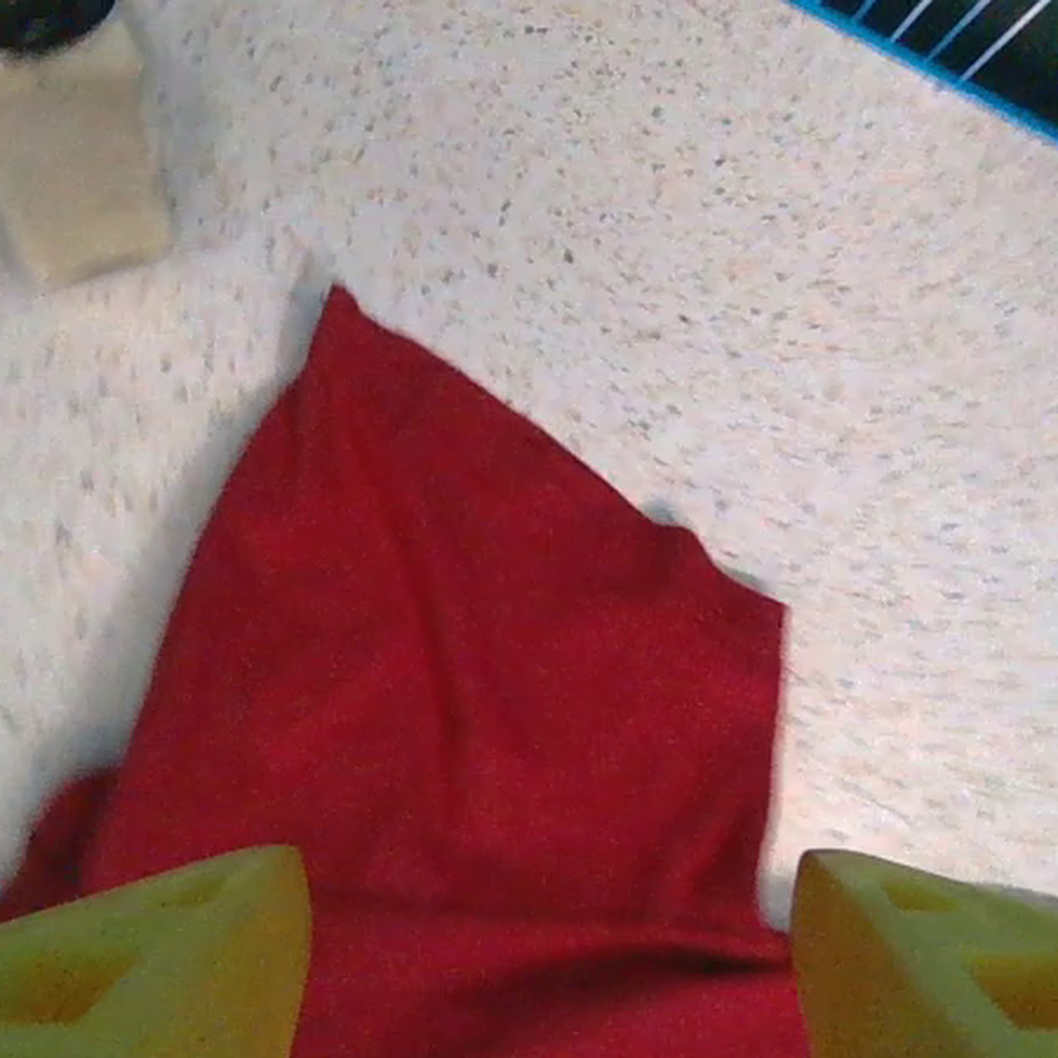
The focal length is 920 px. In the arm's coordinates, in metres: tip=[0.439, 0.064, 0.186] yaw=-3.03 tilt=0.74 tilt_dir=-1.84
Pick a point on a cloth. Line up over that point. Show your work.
Cloth: at (447, 671)
Where the gripper would land: (348, 807)
Gap right in the picture ≈ 0.026 m
Gap up in the picture ≈ 0.037 m
Picture right, in the arm's axes = (cos(yaw), sin(yaw)) = (cos(-3.03), sin(-3.03)) = (-0.994, -0.111)
Picture up, in the arm's axes = (-sin(yaw), cos(yaw)) = (0.111, -0.994)
Move = gap right * picture right + gap up * picture up = 0.026 * (-0.994, -0.111) + 0.037 * (0.111, -0.994) = (-0.022, -0.040) m
New position = tip + move = (0.439, 0.064) + (-0.022, -0.040) = (0.417, 0.024) m
Distance to move = sqrt((-0.022)^2 + (-0.040)^2) = 0.046 m
Lined up to begin with (within 0.02 m)? 0.046 >= 0.02, so no
